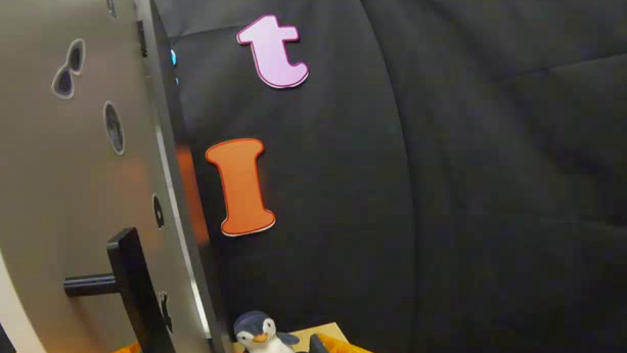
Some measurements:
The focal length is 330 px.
**the black wall located at (x=488, y=179) vs the toy penguin located at (x=267, y=346), which is further away
Return JSON.**
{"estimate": "black wall"}

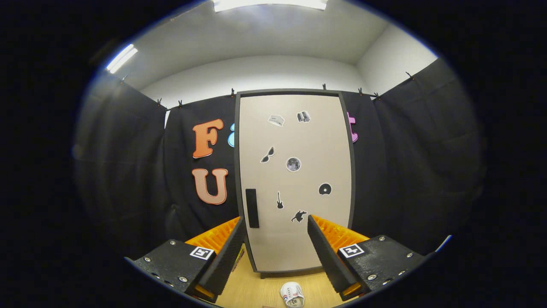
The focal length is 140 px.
**the spot at pixel (x=213, y=146) vs the dark vertical handle located at (x=252, y=208), which is further away
Return JSON.**
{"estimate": "spot at pixel (x=213, y=146)"}

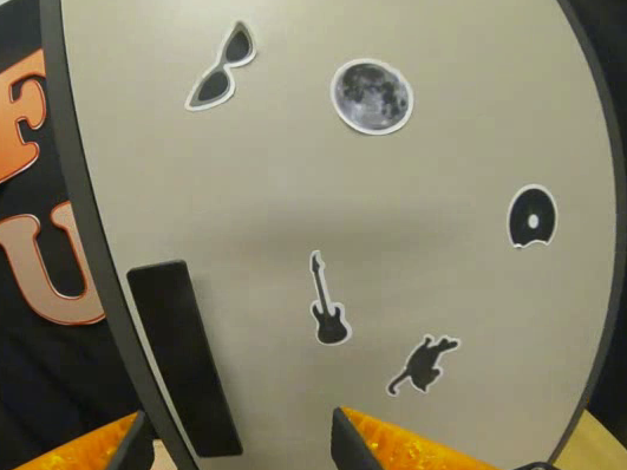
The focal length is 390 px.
**the spot at pixel (x=298, y=340) vs the spot at pixel (x=418, y=463), which is further away
Return JSON.**
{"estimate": "spot at pixel (x=298, y=340)"}

